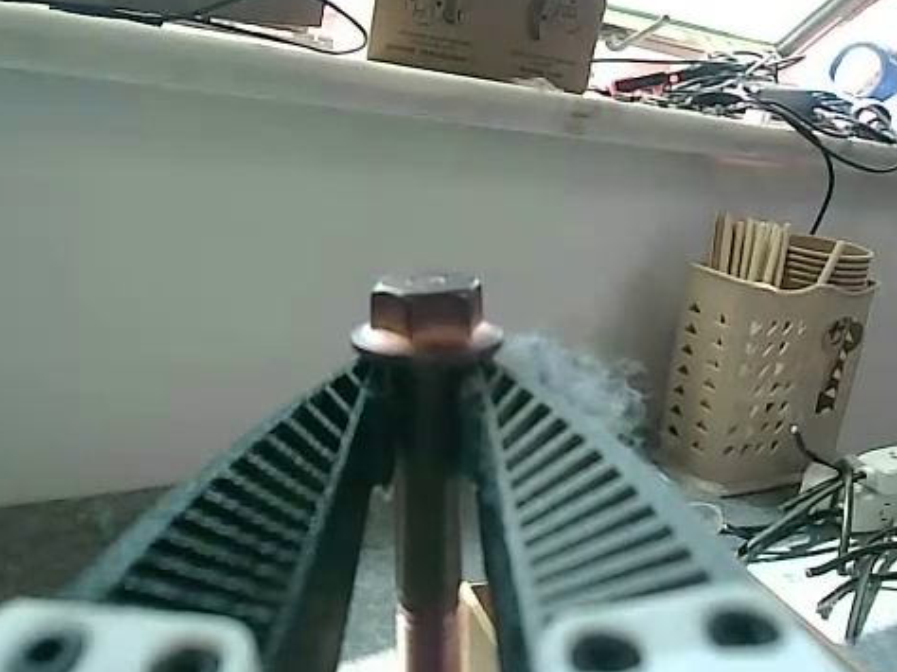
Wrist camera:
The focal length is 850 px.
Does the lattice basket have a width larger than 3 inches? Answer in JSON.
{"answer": true}
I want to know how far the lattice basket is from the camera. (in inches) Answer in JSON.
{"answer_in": 24.3}
